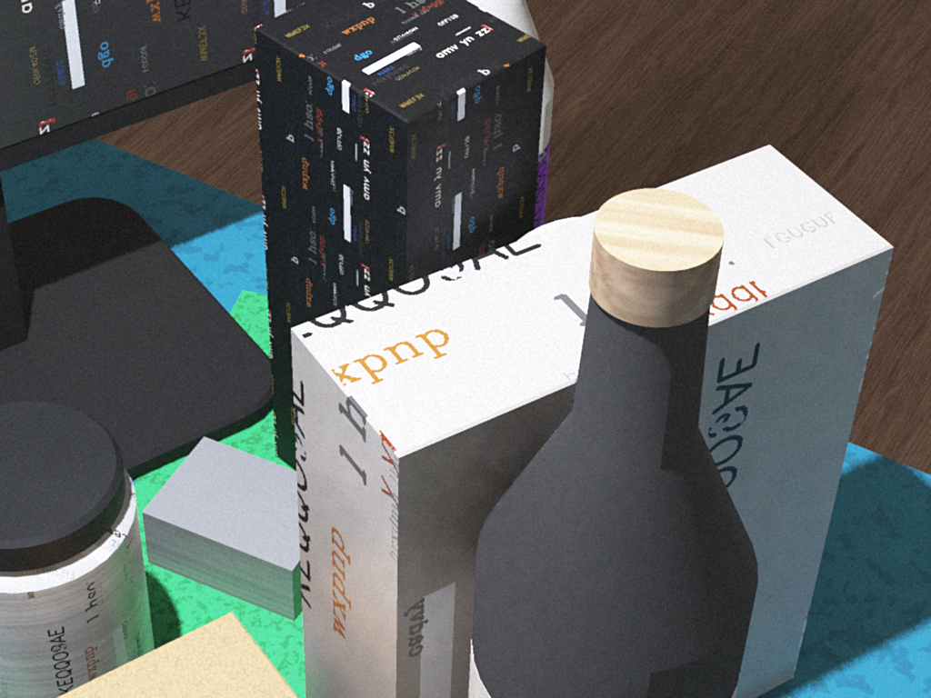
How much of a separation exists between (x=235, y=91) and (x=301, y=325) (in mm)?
1981

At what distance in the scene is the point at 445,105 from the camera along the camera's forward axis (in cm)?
63.8

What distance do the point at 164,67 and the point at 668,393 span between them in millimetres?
384

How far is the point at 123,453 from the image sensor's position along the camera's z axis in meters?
0.792

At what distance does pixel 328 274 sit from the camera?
708 mm

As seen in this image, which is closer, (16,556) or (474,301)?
(474,301)

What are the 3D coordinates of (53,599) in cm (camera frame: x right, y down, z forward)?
(-13.4, 8.2, 63.4)

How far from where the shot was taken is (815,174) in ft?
7.875

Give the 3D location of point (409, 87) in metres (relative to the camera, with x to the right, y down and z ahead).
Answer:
(-0.018, -0.086, 0.641)

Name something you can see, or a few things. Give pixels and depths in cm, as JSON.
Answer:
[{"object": "block", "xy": [230, 527], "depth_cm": 73.8}]

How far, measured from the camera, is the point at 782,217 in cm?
59.6

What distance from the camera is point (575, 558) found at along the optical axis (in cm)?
48.9

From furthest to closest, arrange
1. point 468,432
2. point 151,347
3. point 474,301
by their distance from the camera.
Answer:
point 151,347
point 474,301
point 468,432

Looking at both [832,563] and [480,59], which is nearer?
[480,59]

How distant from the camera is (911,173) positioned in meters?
2.408

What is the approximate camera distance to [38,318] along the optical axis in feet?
2.790

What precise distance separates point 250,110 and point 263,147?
1.790 m

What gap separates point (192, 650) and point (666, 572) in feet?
0.680
